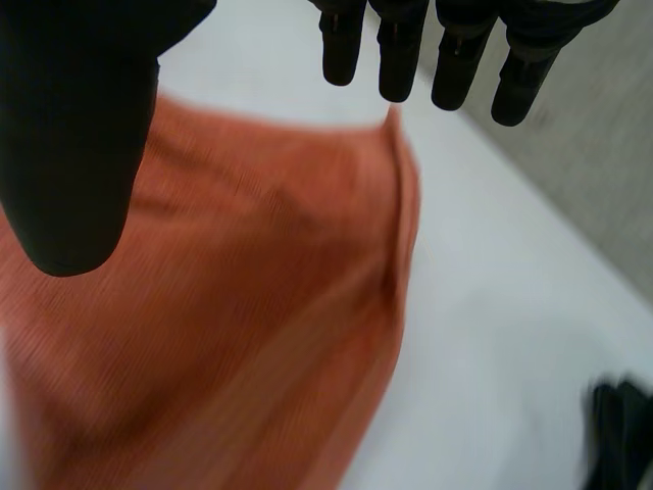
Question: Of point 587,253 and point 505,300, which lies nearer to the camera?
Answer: Point 505,300

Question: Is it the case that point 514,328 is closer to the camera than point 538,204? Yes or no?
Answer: Yes

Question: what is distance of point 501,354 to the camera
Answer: About 315 millimeters

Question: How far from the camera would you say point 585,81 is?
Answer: About 512 millimeters

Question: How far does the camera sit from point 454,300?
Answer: About 322 millimeters

